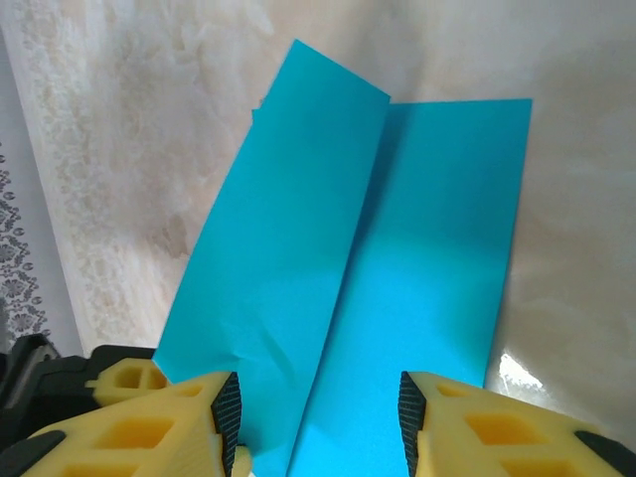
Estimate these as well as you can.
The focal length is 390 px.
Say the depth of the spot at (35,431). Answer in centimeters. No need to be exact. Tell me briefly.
Relative to the camera, the spot at (35,431) sits at a depth of 15cm.
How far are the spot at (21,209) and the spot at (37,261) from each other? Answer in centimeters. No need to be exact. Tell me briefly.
The Euclidean distance from the spot at (21,209) to the spot at (37,261) measures 9cm.
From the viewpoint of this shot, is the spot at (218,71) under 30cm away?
yes
